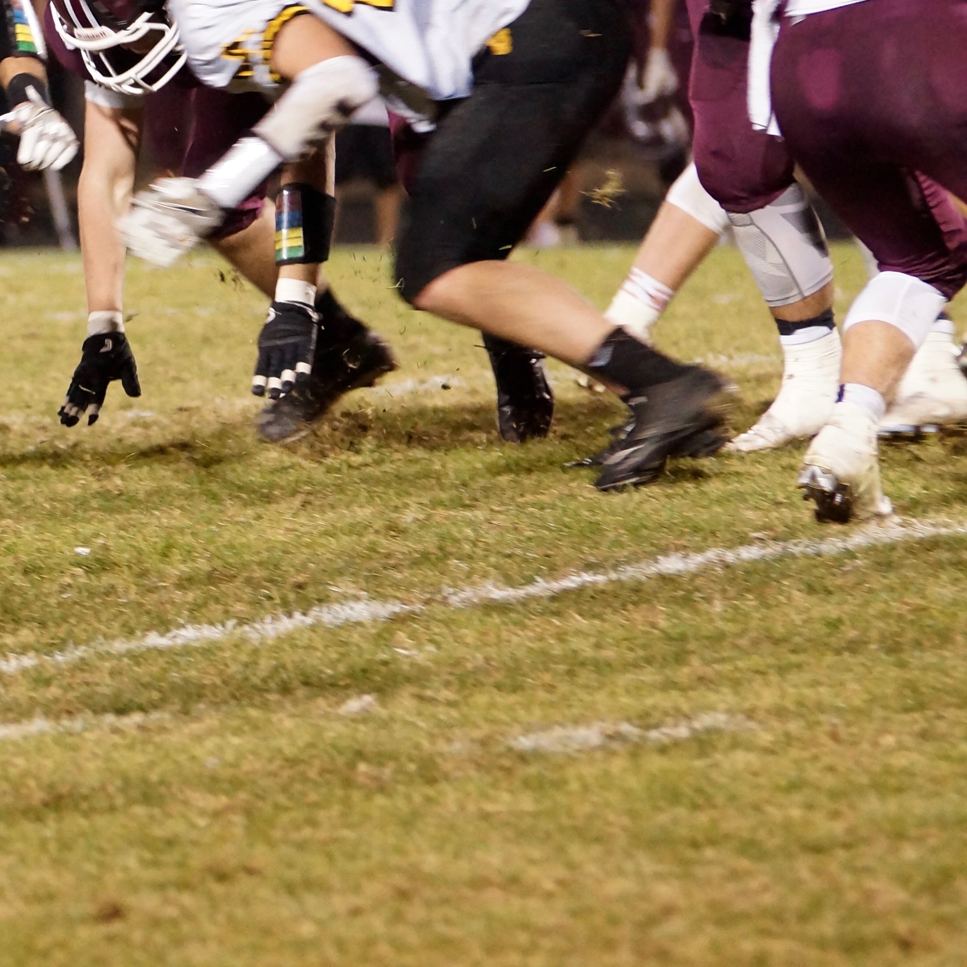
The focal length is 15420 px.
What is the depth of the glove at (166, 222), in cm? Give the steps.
Edge pixels: (128, 251), (198, 182)
Physical span ~ 19.2 cm
Span in pixels = sqrt((198 - 128)**2 + (251 - 182)**2) = 98 px
Depth = focal length * physical span / span in pixels = 15420 * 19.2 / 98 = 3021.1 cm
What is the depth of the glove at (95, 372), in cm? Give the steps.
Edge pixels: (122, 331), (89, 424)
Physical span ~ 20.1 cm
Span in pixels = sqrt((122 - 89)**2 + (424 - 331)**2) = 99 px
Depth = focal length * physical span / span in pixels = 15420 * 20.1 / 99 = 3130.7 cm
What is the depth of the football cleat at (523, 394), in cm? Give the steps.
Edge pixels: (508, 339), (525, 442)
Physical span ~ 20.3 cm
Span in pixels = sqrt((525 - 508)**2 + (442 - 339)**2) = 104 px
Depth = focal length * physical span / span in pixels = 15420 * 20.3 / 104 = 3009.9 cm
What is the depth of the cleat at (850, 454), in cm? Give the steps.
Edge pixels: (844, 401), (844, 522)
Physical span ~ 22.8 cm
Span in pixels = 522 - 401 = 121 px
Depth = focal length * physical span / span in pixels = 15420 * 22.8 / 121 = 2905.6 cm
